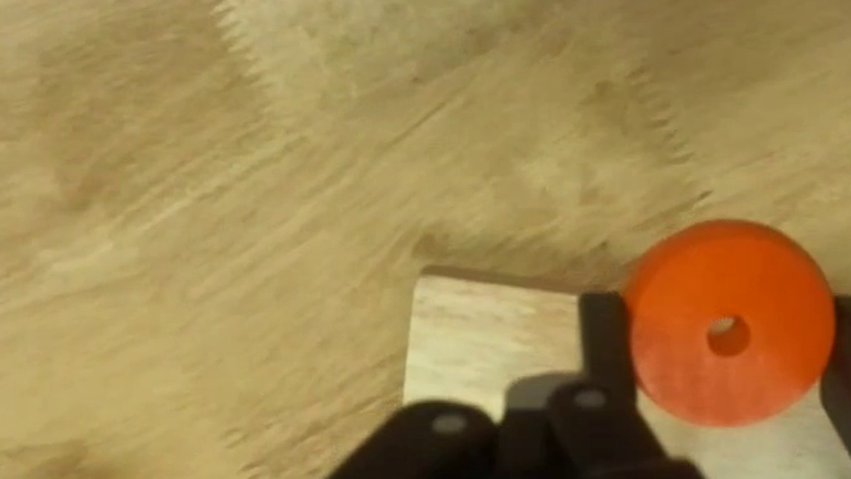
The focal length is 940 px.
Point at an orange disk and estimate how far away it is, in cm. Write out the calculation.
Pixel: (730, 302)
Endpoints: (720, 221), (743, 424)
Span in the image = √((743 - 720)² + (424 - 221)²) = 204 px
Real span ≈ 3.6 cm
Distance from the camera = focal length × real span / span in the image = 940 × 3.6 / 204 = 16.6 cm
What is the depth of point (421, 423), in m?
0.12
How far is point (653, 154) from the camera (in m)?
0.22
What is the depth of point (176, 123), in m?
0.23
